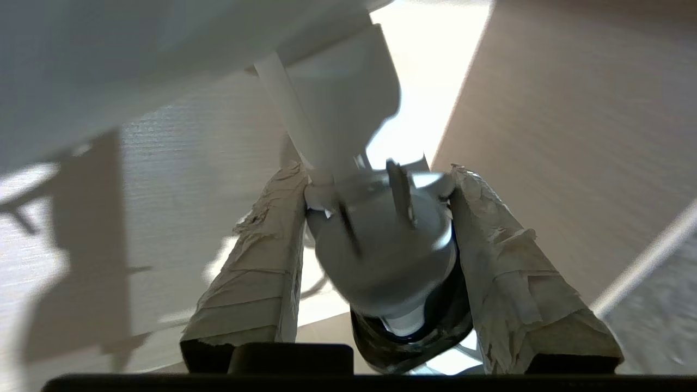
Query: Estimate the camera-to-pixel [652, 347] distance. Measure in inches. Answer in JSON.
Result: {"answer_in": 9}
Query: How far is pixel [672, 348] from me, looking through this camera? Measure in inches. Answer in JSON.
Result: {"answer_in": 9}
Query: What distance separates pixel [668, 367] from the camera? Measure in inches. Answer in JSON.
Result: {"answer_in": 9}
